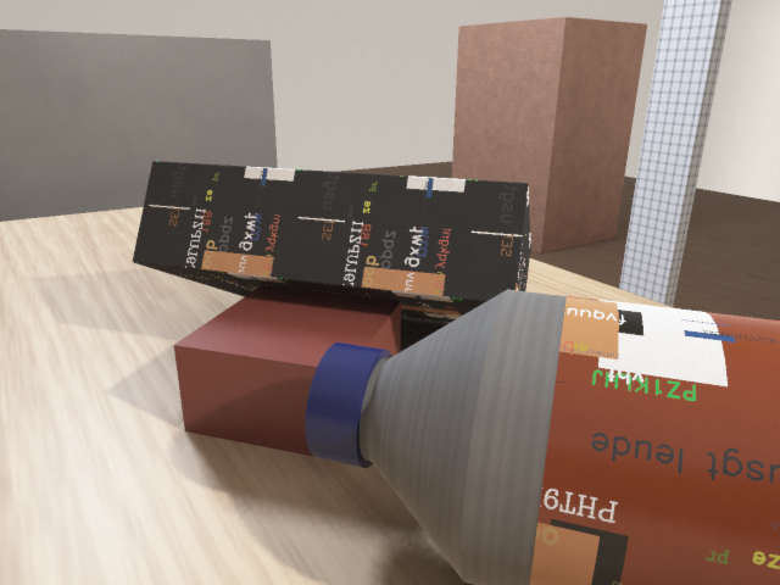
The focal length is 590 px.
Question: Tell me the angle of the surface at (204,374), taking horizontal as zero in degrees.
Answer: 90 deg

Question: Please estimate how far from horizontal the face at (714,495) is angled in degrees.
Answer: 66 deg

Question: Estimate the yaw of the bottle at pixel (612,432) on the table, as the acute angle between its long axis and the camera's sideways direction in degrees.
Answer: 18 deg

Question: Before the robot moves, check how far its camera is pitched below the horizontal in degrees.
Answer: 21 deg

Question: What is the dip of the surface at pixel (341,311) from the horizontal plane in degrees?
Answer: 0 deg

